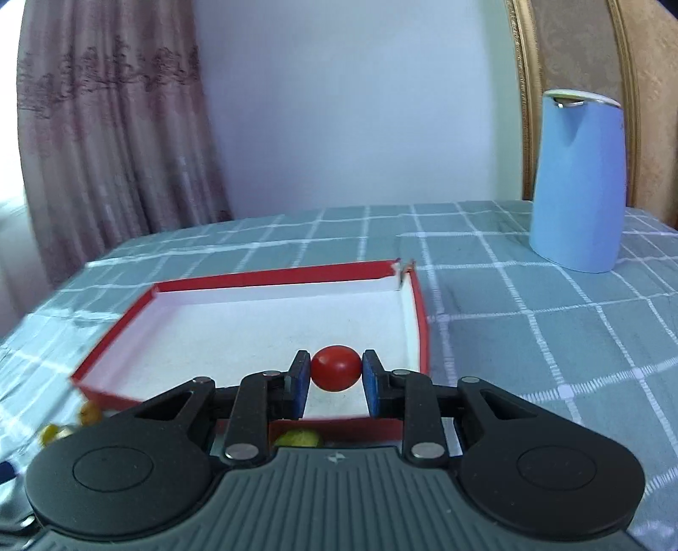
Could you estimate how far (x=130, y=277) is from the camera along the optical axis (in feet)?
1.617

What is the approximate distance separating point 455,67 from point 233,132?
0.913 meters

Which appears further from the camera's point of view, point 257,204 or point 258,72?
point 257,204

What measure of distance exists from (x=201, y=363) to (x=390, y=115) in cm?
97.7

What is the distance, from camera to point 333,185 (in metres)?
1.155

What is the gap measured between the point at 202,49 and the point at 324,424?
59.25 inches

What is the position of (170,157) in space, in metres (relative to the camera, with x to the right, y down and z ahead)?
(-0.675, -0.512, 1.104)

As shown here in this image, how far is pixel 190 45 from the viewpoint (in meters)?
0.999

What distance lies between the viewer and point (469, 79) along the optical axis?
781mm

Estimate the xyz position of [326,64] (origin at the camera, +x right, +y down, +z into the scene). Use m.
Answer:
(-0.031, -0.765, 0.925)

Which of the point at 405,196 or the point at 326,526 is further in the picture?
the point at 405,196

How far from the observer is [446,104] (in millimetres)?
855

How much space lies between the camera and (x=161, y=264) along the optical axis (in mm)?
515

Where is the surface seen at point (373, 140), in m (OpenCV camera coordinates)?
(0.133, -0.490, 1.015)

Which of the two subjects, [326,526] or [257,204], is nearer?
[326,526]

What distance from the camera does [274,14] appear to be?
86.7cm

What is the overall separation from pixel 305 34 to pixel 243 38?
0.283m

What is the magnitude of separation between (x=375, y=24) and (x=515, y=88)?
0.501 metres

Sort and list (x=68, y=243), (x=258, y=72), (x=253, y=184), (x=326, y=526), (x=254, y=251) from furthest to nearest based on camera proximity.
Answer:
(x=253, y=184) → (x=258, y=72) → (x=68, y=243) → (x=254, y=251) → (x=326, y=526)

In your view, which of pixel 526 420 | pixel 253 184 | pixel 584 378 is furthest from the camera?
pixel 253 184

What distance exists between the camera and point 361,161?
1069 millimetres

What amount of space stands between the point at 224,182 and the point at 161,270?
969 mm

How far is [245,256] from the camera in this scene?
1.596 ft
